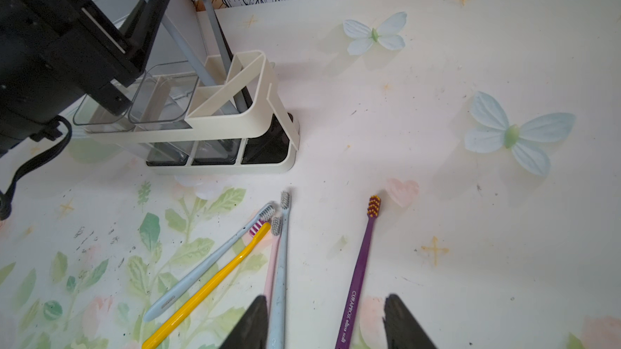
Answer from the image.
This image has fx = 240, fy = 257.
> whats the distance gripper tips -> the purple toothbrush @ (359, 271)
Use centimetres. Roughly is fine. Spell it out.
sixteen centimetres
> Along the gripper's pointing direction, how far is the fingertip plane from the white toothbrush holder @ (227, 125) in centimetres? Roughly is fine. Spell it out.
sixteen centimetres
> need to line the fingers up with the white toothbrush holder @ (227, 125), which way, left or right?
left
